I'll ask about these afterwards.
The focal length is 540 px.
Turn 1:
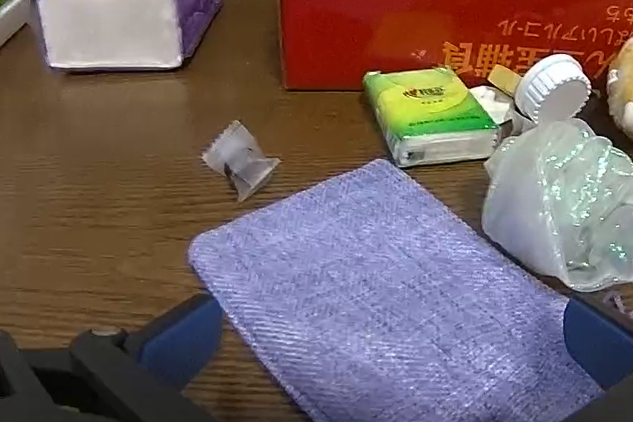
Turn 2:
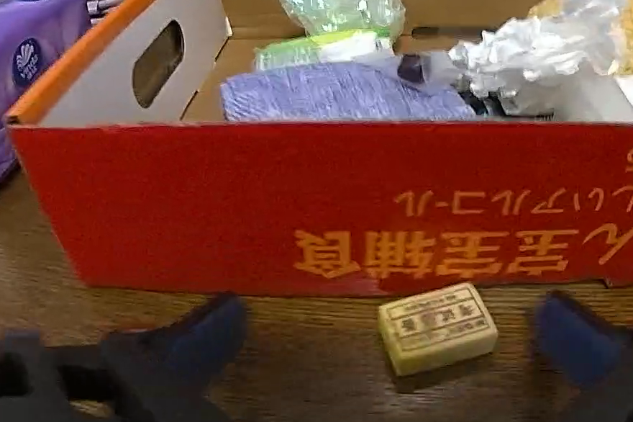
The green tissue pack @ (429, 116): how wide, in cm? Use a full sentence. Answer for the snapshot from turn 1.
The estimated width of the green tissue pack @ (429, 116) is 5.3 centimeters.
